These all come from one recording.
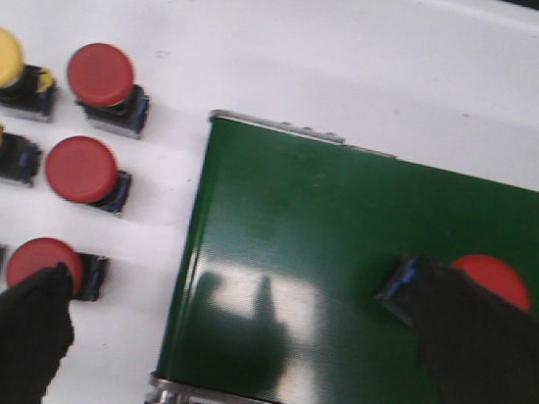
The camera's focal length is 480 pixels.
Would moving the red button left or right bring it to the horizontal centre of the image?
right
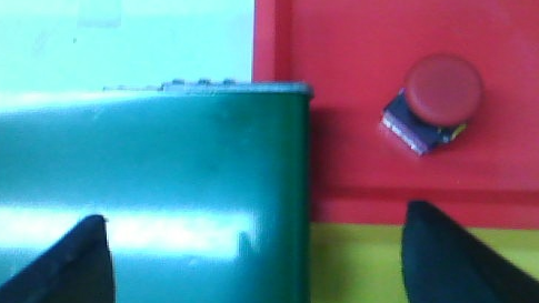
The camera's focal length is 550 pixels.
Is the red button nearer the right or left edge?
right
